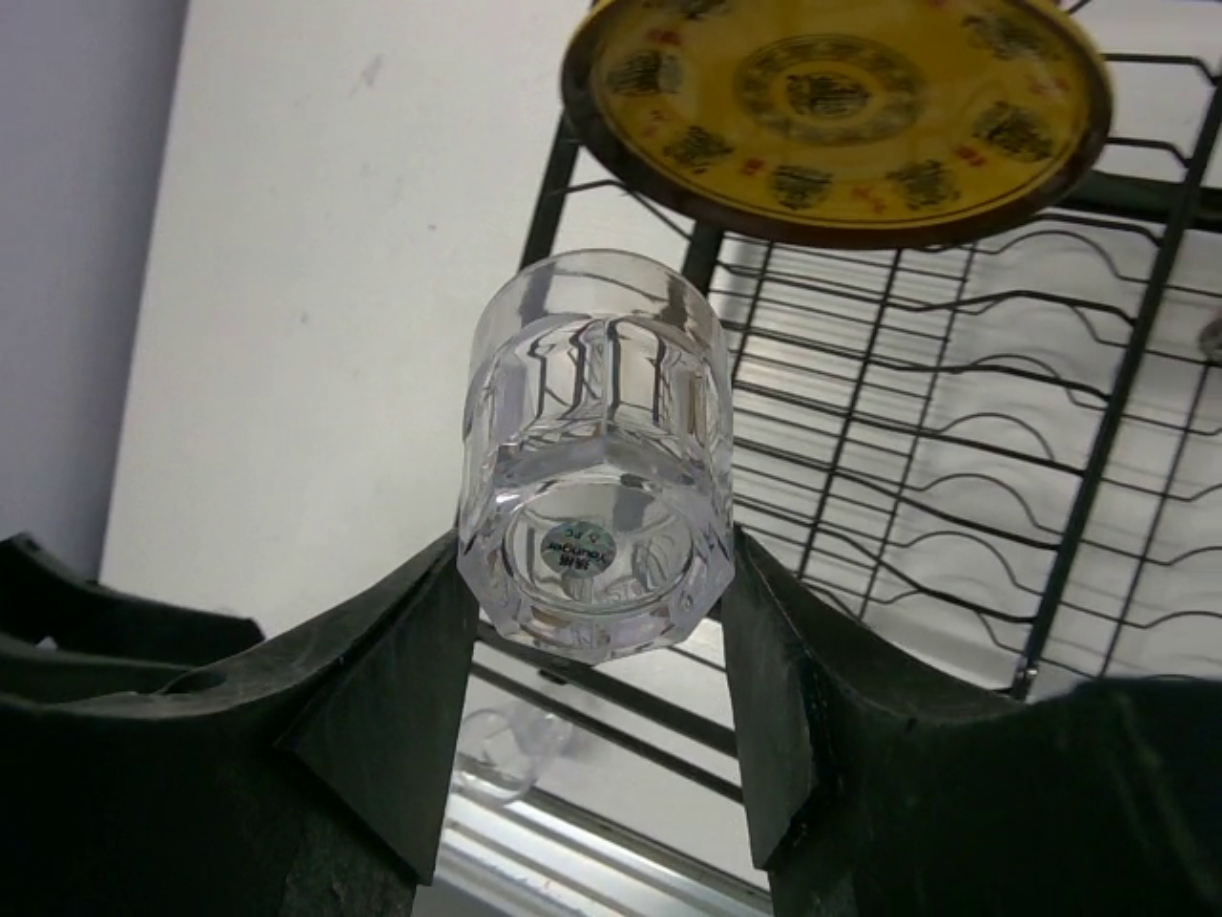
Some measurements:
**The held tumbler width? Use centimeters. Round it. Number only.**
5

**How much length does the held tumbler have? Use centimeters. Round it. Number only.**
8

**How far are the yellow plate at (x=841, y=106) and the held tumbler at (x=596, y=461) from each other? Use centimeters. Round it. Number only.**
16

